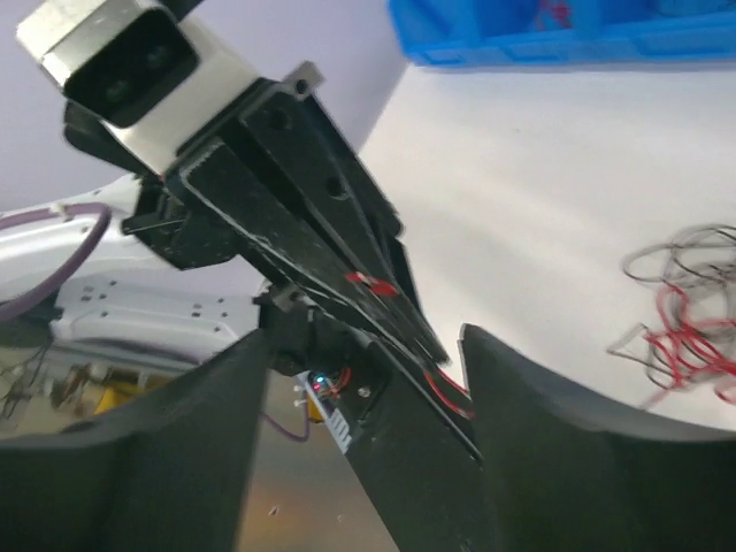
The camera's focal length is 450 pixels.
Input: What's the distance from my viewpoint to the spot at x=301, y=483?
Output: 605 mm
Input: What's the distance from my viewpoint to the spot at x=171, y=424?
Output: 75 mm
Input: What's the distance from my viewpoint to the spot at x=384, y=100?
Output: 823 mm
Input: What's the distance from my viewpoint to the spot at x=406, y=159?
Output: 661 mm
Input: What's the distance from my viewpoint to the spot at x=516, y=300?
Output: 446 mm
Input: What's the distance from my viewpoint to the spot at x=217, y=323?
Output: 479 mm
